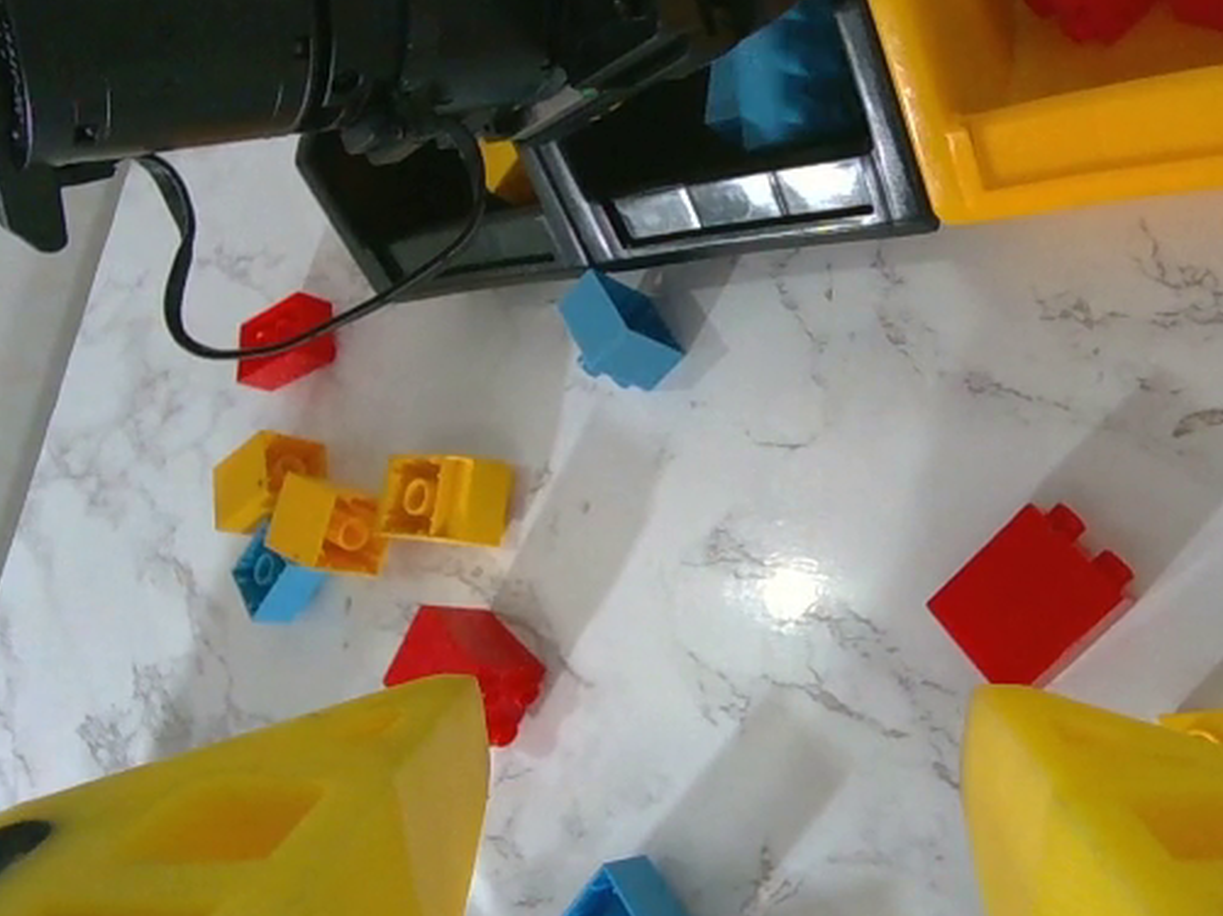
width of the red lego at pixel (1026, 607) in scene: 4 centimeters
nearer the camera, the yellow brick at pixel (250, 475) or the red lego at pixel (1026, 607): the red lego
